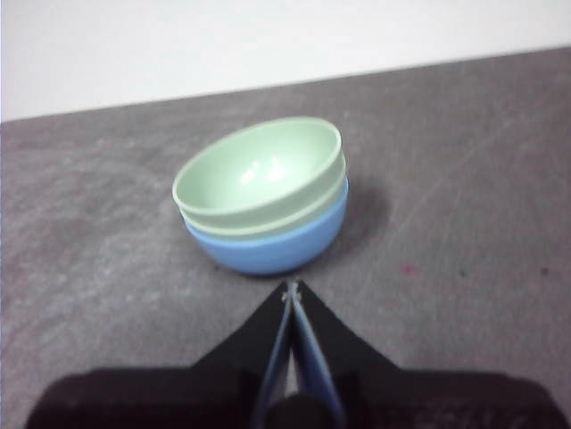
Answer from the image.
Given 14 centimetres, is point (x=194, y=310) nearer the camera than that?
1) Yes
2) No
2
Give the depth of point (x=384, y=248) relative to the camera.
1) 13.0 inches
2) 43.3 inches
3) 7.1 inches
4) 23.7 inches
1
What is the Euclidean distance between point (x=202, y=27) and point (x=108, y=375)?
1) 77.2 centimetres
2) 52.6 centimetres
1
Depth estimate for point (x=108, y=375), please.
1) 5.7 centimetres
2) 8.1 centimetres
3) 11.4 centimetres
1
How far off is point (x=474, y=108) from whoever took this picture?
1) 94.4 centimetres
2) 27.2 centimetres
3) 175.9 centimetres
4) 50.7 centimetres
4
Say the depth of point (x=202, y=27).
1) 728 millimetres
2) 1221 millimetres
1
